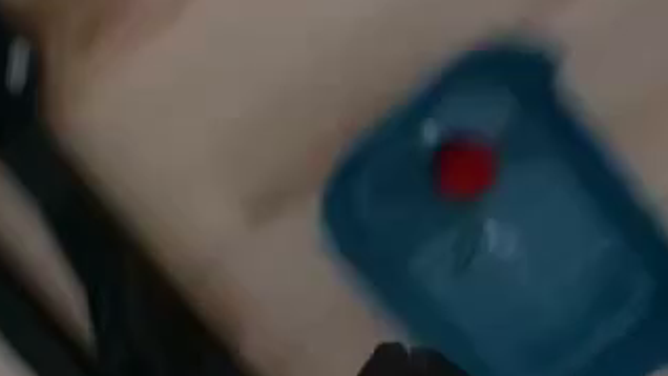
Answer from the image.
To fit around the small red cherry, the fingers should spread 2.5 centimeters.
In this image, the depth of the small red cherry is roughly 28.6 centimeters.
